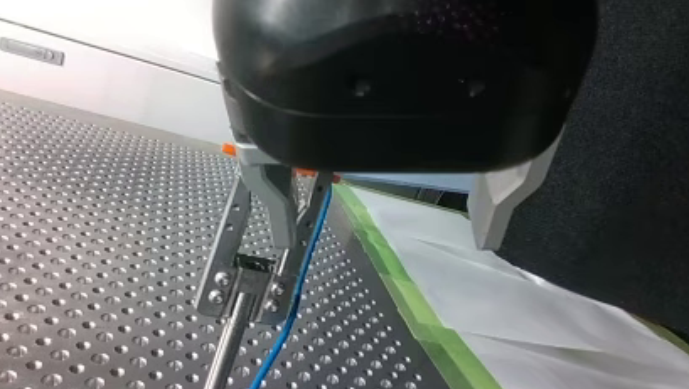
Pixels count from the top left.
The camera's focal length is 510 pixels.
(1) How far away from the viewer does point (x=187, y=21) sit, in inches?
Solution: About 45.9 inches from the camera.
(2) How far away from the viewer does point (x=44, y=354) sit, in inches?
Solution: About 10.7 inches from the camera.
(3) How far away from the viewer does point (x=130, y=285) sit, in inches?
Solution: About 14.2 inches from the camera.
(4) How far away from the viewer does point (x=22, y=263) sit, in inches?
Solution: About 13.5 inches from the camera.
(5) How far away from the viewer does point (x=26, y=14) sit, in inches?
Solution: About 41.5 inches from the camera.
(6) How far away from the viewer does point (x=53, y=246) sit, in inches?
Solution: About 14.7 inches from the camera.
